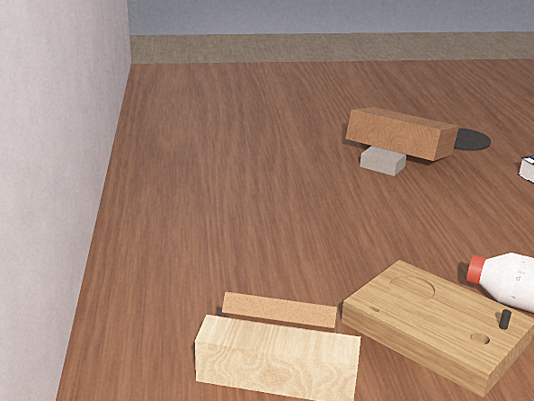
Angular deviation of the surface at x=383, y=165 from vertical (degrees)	0 deg
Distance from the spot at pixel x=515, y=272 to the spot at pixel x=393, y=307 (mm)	131mm
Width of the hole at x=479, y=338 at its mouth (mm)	17mm
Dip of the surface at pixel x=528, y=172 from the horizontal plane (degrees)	89 deg
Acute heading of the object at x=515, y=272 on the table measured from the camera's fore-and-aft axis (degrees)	64 deg
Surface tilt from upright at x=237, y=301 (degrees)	44 deg
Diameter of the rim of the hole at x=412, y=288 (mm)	45mm
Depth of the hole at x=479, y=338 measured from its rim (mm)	9mm
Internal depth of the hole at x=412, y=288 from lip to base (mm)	3mm
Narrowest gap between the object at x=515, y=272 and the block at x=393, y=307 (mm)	20mm
